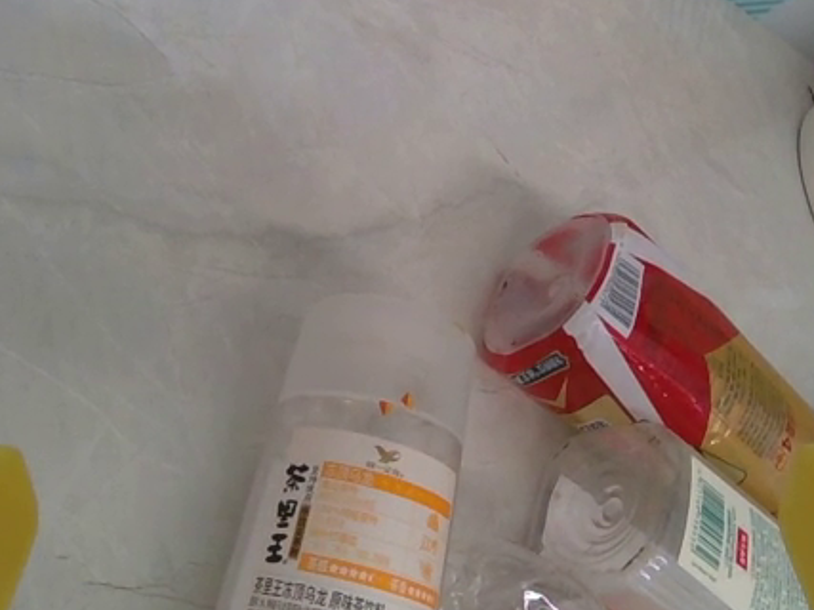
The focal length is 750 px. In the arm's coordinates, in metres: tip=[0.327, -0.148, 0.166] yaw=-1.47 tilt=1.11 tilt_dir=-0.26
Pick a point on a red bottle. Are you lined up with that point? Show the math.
Red bottle: pixel (641, 336)
Spot straight below the gripper: (80, 569)
Gap right in the image: about 0.155 m
Gap up in the image: about 0.076 m
Image right, in the arm's axes = (cos(yaw), sin(yaw)) = (cos(-1.47), sin(-1.47)) = (0.101, -0.995)
Image up, in the arm's axes = (-sin(yaw), cos(yaw)) = (0.995, 0.101)
Move = gap right * image right + gap up * image up = 0.155 * (0.101, -0.995) + 0.076 * (0.995, 0.101) = (0.091, -0.147) m
Goal = tip + move = (0.327, -0.148) + (0.091, -0.147) = (0.418, -0.295) m
Length of the move = sqrt(0.091^2 + (-0.147)^2) = 0.173 m
Lined up (within 0.02 m)? 0.173 >= 0.02, so no
